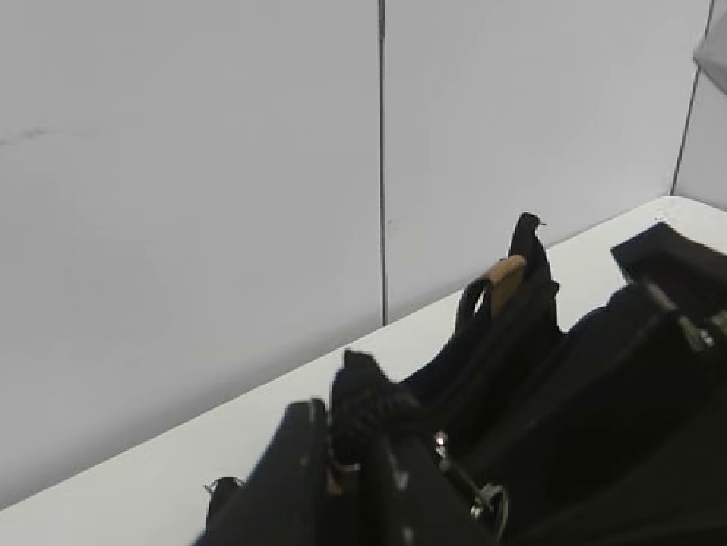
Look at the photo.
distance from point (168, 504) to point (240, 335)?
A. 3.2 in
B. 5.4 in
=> B
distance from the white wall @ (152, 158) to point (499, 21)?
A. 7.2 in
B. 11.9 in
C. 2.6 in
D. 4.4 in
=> B
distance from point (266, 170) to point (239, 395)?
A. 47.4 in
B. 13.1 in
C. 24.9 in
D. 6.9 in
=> D
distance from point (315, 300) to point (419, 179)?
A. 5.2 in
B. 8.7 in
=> A
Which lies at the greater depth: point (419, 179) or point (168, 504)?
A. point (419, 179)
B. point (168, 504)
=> A
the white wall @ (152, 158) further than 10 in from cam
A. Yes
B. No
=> A
